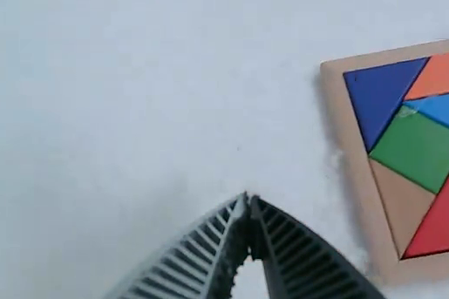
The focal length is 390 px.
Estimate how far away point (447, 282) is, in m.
0.168
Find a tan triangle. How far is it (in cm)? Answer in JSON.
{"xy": [407, 201], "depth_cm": 18.6}
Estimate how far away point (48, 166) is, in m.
0.223
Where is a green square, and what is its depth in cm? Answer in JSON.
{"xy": [417, 147], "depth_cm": 19.4}
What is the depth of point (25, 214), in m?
0.211
